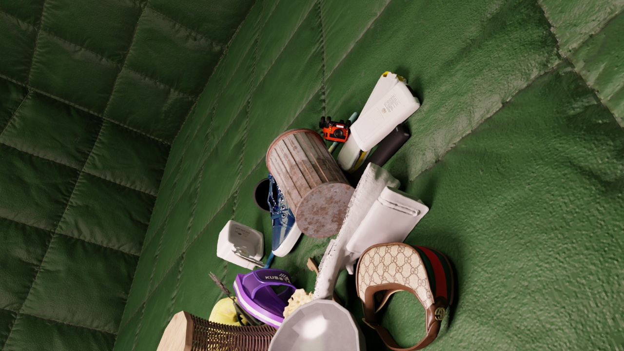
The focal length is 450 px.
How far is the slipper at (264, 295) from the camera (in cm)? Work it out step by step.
Opposite edges: (234, 281), (288, 303)
Actual size parallel to the image plane ≈ 11.9 cm
Size in the image = √((288 - 234)² + (303 - 281)²) = 58 px
Distance = focal length · actual size / size in the image = 450 · 11.9 / 58 = 92.3 cm
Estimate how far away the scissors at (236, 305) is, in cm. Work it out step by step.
Opposite edges: (208, 273), (260, 325)
Actual size parallel to the image plane ≈ 16.3 cm
Size in the image = √((260 - 208)² + (325 - 273)²) = 74 px
Distance = focal length · actual size / size in the image = 450 · 16.3 / 74 = 99.1 cm
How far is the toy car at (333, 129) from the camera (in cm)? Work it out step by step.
Opposite edges: (319, 126), (350, 132)
Actual size parallel to the image plane ≈ 6.5 cm
Size in the image = √((350 - 319)² + (132 - 126)²) = 32 px
Distance = focal length · actual size / size in the image = 450 · 6.5 / 32 = 91.4 cm
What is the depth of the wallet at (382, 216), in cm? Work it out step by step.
Opposite edges: (403, 192), (359, 255)
Actual size parallel to the image plane ≈ 11.5 cm
Size in the image = √((403 - 359)² + (255 - 192)²) = 77 px
Distance = focal length · actual size / size in the image = 450 · 11.5 / 77 = 67.2 cm
